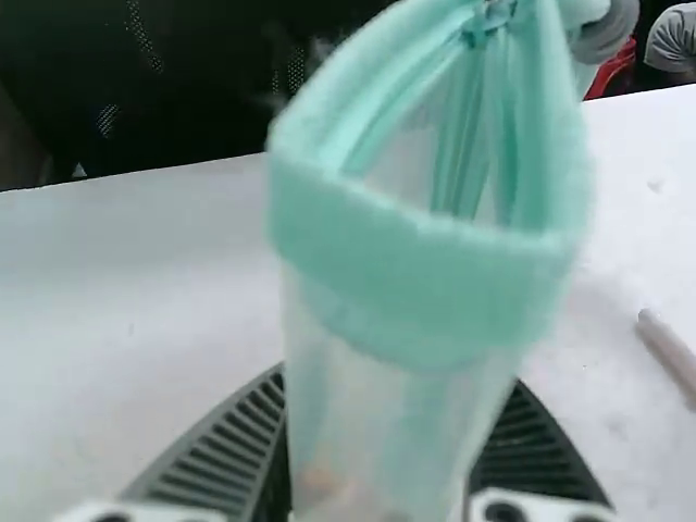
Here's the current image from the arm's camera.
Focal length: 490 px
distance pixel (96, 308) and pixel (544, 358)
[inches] approx. 11.0 in
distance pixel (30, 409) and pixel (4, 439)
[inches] approx. 0.7 in
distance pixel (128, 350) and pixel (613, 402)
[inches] approx. 10.8 in
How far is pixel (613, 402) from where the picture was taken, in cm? approx. 26.4 cm
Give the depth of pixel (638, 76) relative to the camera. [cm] approx. 120.8 cm
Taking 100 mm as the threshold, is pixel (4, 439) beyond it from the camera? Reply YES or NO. YES
